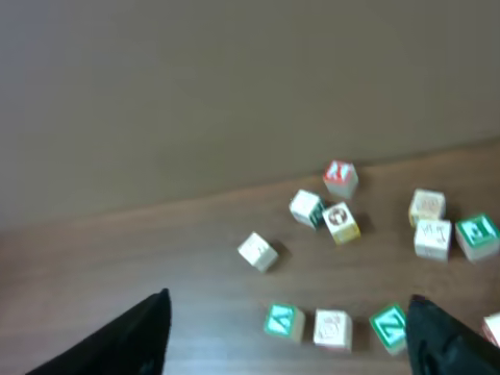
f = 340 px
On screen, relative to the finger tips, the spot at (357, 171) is higher.
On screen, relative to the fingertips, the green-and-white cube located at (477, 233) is higher.
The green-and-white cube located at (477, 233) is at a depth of 31 centimetres.
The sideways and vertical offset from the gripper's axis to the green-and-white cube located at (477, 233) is 18 centimetres to the right and 10 centimetres down.
